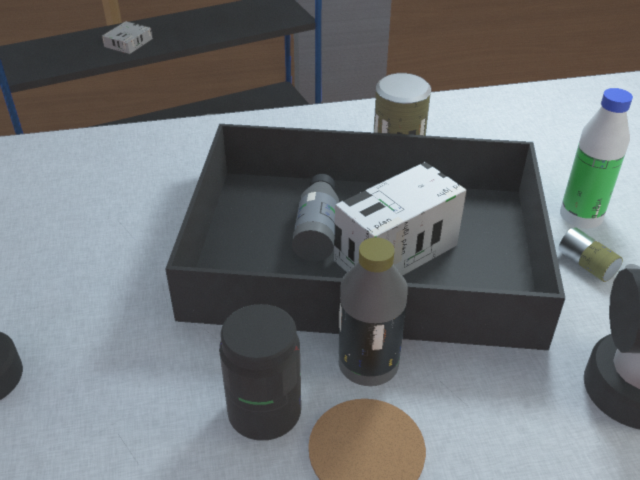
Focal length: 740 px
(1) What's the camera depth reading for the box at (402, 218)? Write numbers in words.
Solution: seventy-six centimetres
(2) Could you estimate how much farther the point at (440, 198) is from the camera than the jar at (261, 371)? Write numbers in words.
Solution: nineteen centimetres
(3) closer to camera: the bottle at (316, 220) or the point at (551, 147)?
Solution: the bottle at (316, 220)
